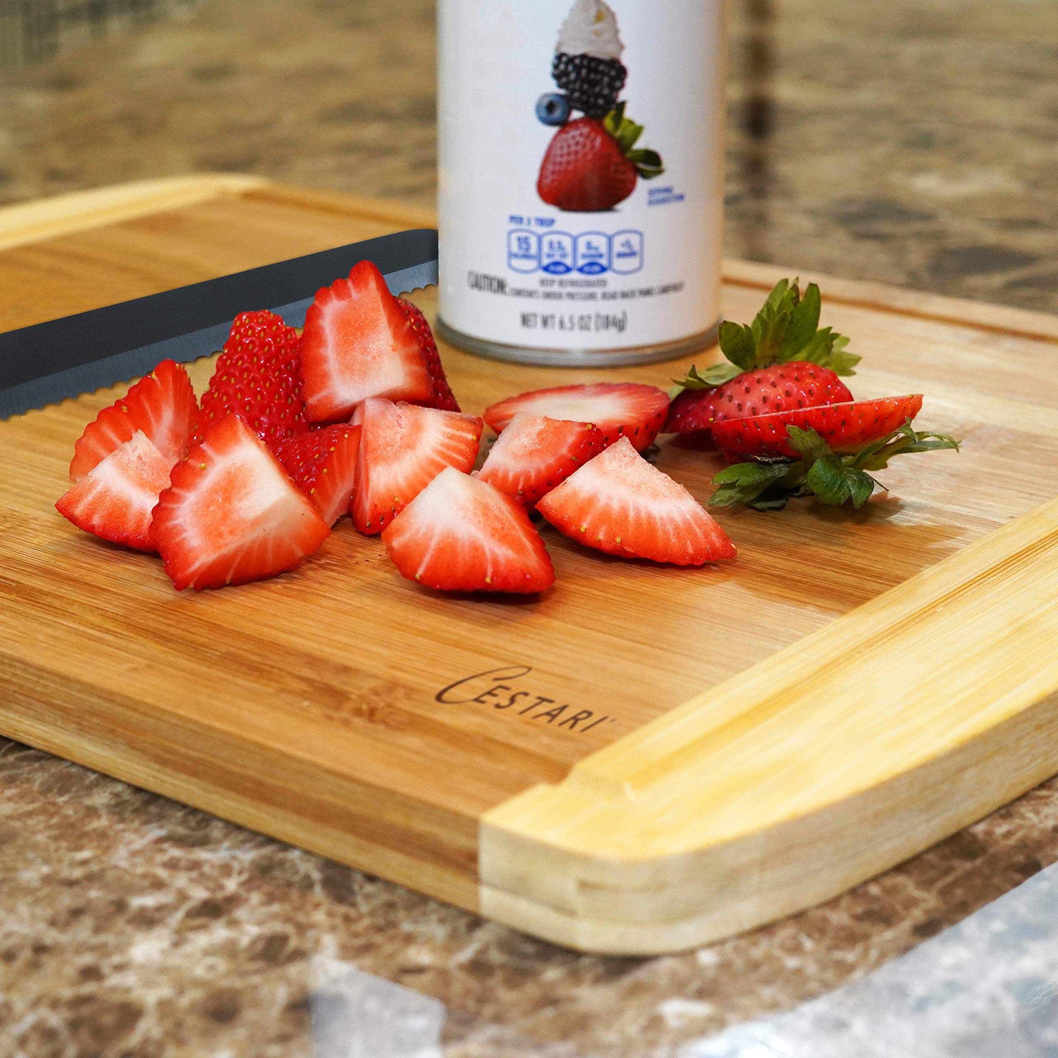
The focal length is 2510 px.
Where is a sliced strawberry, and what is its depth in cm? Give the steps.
Position in the image: (819, 419)
Edge pixels: (717, 442), (920, 408)
Apparent size = √((920 − 717)² + (442 − 408)²) = 206 px
Physical size ≈ 3.6 cm
Depth = focal length × physical size / apparent size = 2510 × 3.6 / 206 = 43.9 cm
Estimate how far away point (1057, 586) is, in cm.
41.0
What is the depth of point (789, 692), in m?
0.38
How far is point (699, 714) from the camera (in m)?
0.37
